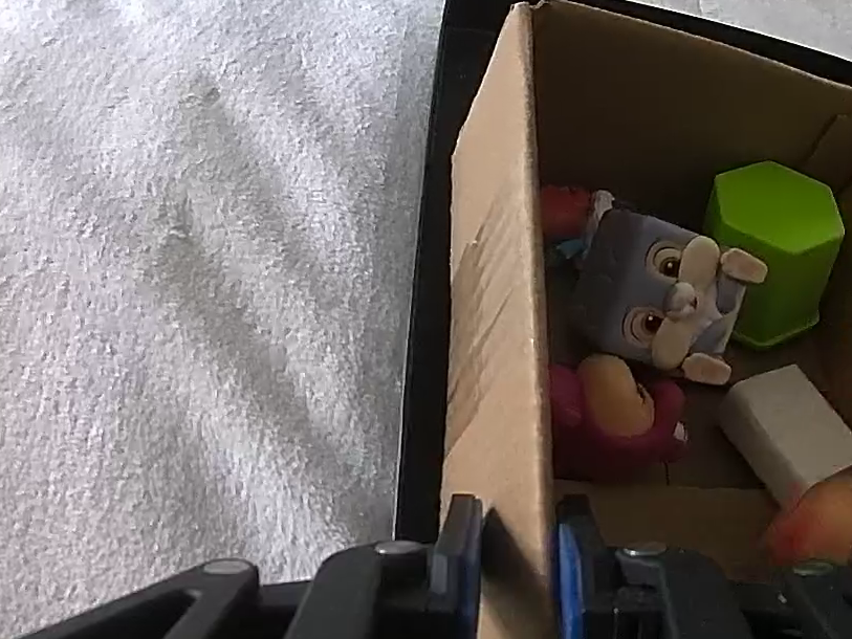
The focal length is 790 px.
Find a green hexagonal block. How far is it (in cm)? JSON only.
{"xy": [767, 211], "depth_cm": 25.9}
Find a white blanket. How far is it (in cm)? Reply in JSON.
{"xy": [62, 88], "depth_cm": 30.1}
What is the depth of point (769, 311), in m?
0.268
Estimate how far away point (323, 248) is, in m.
0.281
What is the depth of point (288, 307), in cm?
26.4
